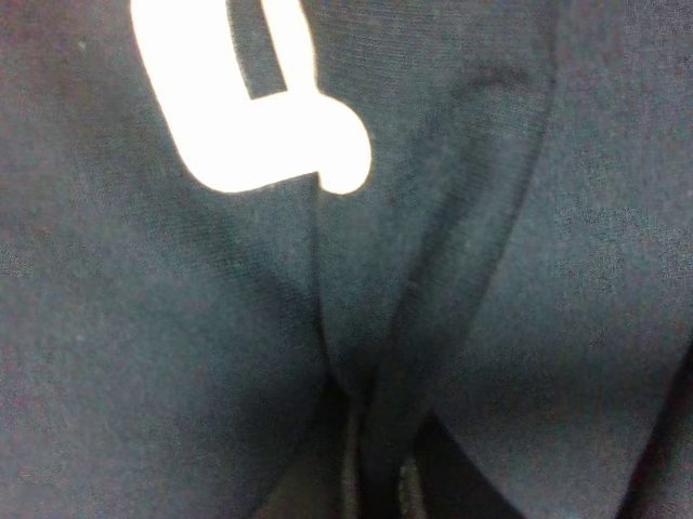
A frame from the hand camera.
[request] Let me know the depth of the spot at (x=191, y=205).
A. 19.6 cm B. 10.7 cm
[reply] B
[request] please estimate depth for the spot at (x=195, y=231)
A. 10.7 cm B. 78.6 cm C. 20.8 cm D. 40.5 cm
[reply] A
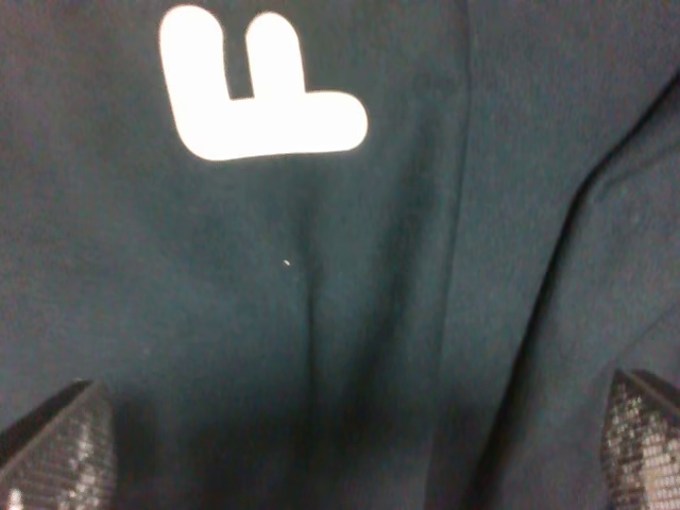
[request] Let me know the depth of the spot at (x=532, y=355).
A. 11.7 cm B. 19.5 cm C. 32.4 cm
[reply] B
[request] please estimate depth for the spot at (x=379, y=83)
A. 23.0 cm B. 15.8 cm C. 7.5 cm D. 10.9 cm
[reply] B
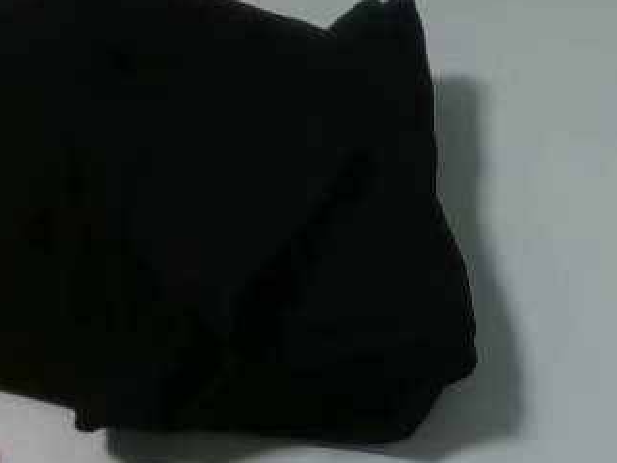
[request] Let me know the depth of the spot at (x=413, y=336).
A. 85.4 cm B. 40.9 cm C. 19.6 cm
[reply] B
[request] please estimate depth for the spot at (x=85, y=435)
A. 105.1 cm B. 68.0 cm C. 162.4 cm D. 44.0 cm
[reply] D
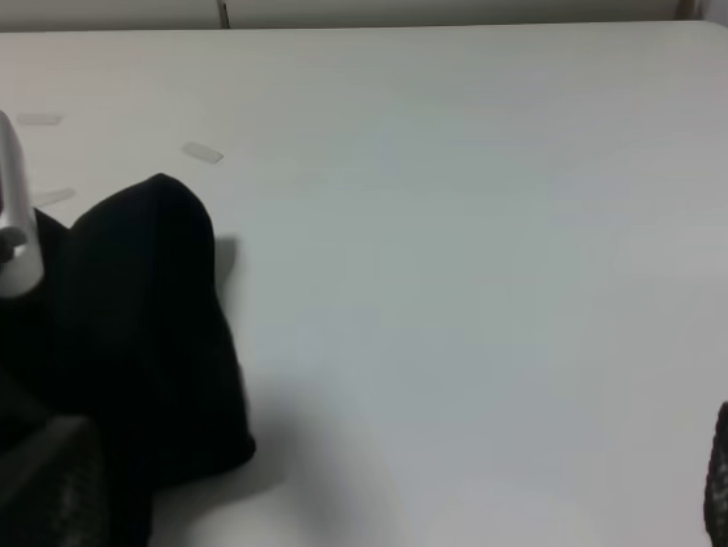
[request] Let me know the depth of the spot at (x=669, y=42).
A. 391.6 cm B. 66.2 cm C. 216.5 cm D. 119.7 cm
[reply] B
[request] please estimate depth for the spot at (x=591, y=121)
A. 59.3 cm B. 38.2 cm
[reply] A
